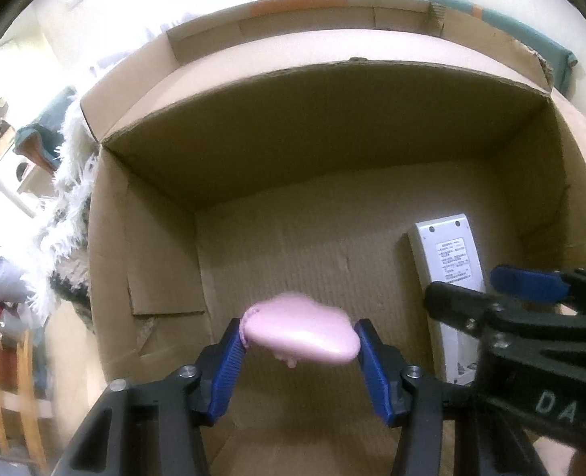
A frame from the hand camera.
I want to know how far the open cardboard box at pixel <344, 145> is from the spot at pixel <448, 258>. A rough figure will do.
10 cm
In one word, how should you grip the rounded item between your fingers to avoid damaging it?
Gently
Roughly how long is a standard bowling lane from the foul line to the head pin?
It is about 18 metres, or 60 feet, long.
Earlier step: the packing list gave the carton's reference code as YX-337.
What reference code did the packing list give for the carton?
The packing list gave the reference code YX-337.
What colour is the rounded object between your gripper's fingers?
Light pink
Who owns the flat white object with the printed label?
I can't tell from the photo who owns it.
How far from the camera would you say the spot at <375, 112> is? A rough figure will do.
11 cm
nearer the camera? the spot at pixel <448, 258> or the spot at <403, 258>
the spot at pixel <448, 258>
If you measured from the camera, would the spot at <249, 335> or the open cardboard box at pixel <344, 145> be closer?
the spot at <249, 335>
